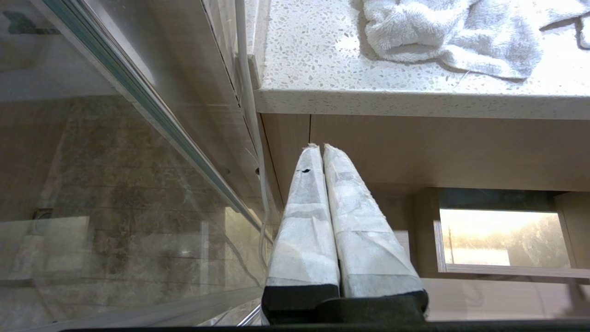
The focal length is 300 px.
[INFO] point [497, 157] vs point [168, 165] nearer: Point [497, 157].
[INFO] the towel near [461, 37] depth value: 26.6 centimeters.
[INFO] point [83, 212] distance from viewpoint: 105.1 centimeters.
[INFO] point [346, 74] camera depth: 26.9 centimeters.
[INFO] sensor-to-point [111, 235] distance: 102.2 centimeters.
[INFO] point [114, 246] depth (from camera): 100.9 centimeters.
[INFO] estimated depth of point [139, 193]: 106.9 centimeters.
